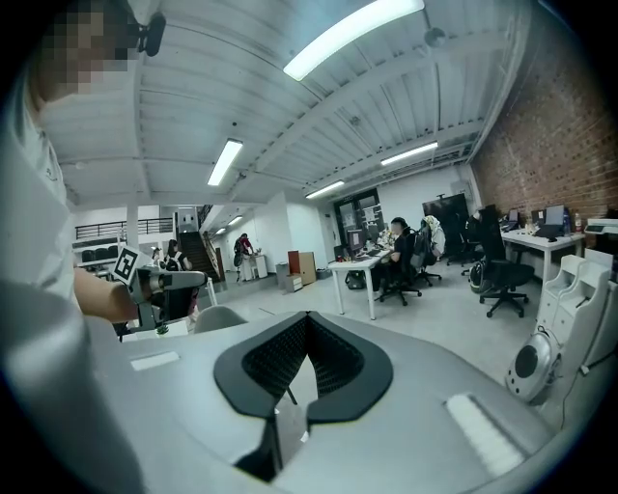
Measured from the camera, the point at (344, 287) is 3.14m away.
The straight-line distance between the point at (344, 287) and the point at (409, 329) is 1.89m.
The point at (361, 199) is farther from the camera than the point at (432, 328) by 3.60m.
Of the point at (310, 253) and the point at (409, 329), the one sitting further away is the point at (310, 253).
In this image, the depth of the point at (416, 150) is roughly 2.11m.
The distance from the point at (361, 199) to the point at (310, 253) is 2.57m.
